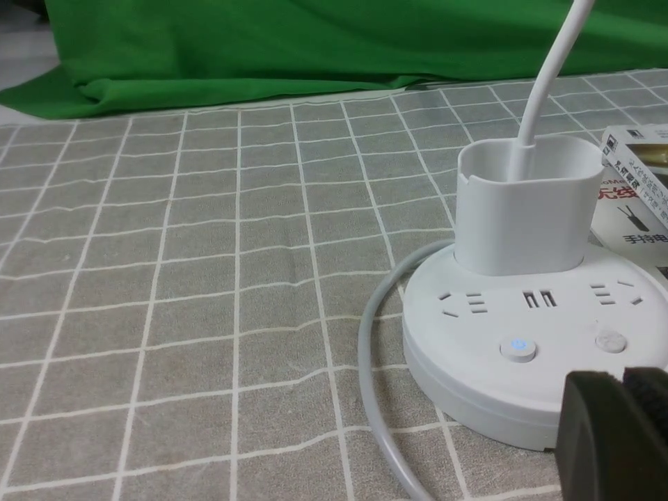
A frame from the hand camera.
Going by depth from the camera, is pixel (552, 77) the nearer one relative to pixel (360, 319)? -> Yes
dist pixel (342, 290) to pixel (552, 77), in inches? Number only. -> 6.3
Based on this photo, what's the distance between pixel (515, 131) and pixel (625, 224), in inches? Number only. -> 6.2
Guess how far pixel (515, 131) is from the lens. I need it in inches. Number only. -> 20.3
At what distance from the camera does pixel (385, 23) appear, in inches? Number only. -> 23.4
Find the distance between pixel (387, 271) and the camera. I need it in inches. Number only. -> 14.7
